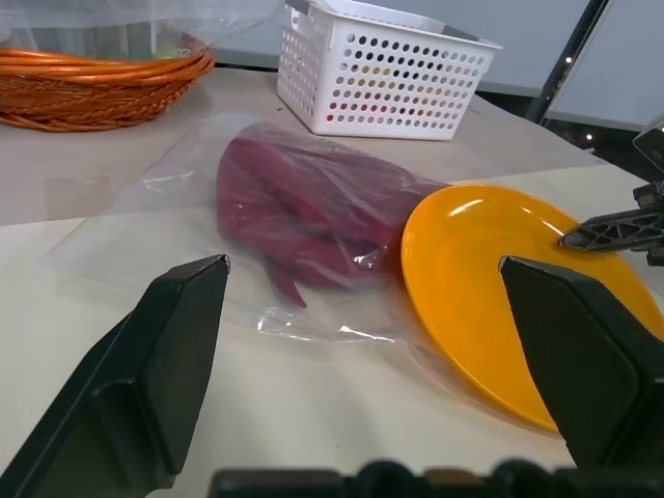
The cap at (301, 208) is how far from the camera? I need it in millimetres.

263 millimetres

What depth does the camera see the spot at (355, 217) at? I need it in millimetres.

271 millimetres

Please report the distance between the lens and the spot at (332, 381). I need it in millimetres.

212 millimetres

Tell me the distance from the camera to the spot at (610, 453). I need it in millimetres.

65 millimetres

